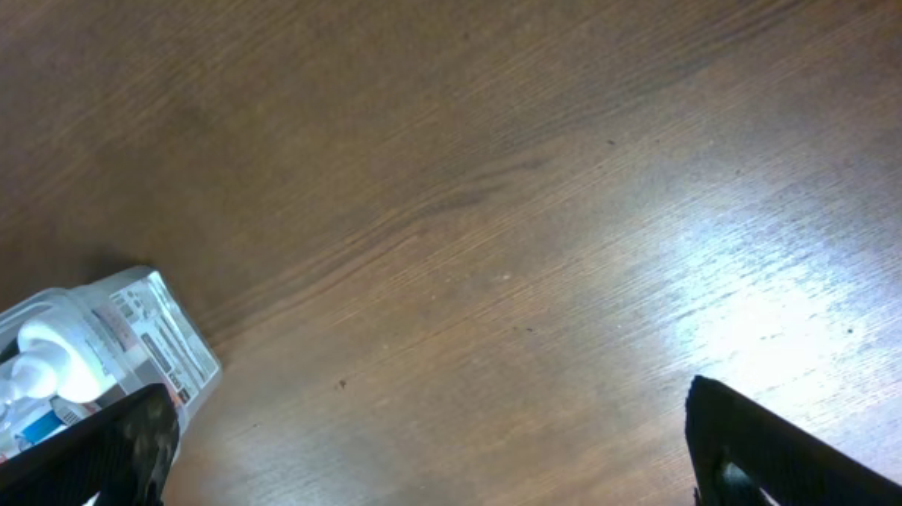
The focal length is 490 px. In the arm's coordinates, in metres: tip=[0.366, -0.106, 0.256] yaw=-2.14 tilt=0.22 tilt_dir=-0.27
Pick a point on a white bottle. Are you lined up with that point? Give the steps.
White bottle: pixel (55, 367)
Going straight down, the gripper lands at: (440, 201)
Offset right in the picture ≈ -0.220 m
Offset up in the picture ≈ -0.084 m
Picture right, in the arm's axes = (cos(yaw), sin(yaw)) = (cos(-2.14), sin(-2.14)) = (-0.539, -0.842)
Picture up, in the arm's axes = (-sin(yaw), cos(yaw)) = (0.842, -0.539)
Move = offset right × picture right + offset up × picture up = -0.220 × (-0.539, -0.842) + (-0.084) × (0.842, -0.539) = (0.048, 0.231) m
Target = tip + move = (0.366, -0.106) + (0.048, 0.231) = (0.414, 0.125) m
Length of the move = √(0.048² + 0.231²) = 0.236 m
Lined up (within 0.02 m)? 0.236 ≥ 0.02, so no
